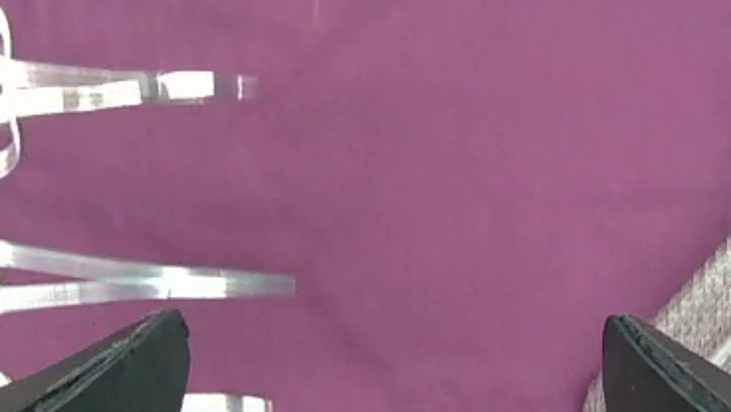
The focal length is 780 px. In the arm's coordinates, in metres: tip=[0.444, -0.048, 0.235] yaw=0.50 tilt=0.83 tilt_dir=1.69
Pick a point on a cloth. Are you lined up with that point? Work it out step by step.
Cloth: at (543, 46)
Where the gripper would land if it went straight down: (237, 218)
Offset right in the picture ≈ 0.152 m
Offset up in the picture ≈ 0.082 m
Picture right, in the arm's axes = (cos(yaw), sin(yaw)) = (cos(0.50), sin(0.50)) = (0.878, 0.479)
Picture up, in the arm's axes = (-sin(yaw), cos(yaw)) = (-0.479, 0.878)
Move = offset right × picture right + offset up × picture up = 0.152 × (0.878, 0.479) + 0.082 × (-0.479, 0.878) = (0.094, 0.145) m
Target = tip + move = (0.444, -0.048) + (0.094, 0.145) = (0.538, 0.097) m
Length of the move = √(0.094² + 0.145²) = 0.173 m
Lined up (within 0.02 m)? 0.173 ≥ 0.02, so no
